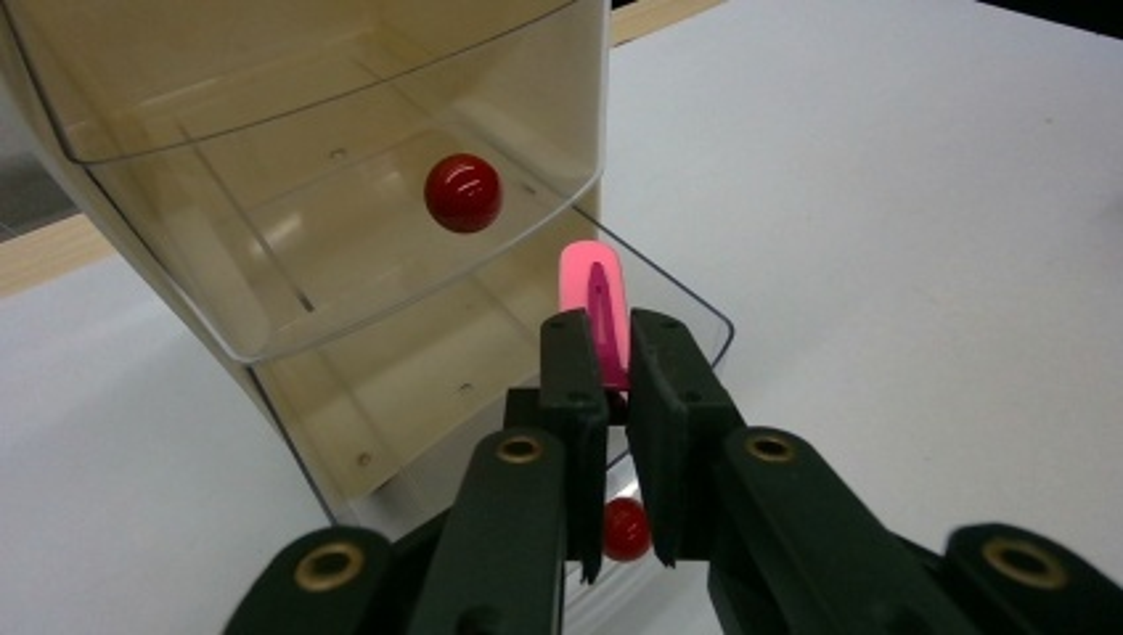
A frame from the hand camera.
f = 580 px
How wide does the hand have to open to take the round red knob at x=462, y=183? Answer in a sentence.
That'd be about 0.017 meters.
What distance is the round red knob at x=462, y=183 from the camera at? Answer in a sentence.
That's 0.123 meters.
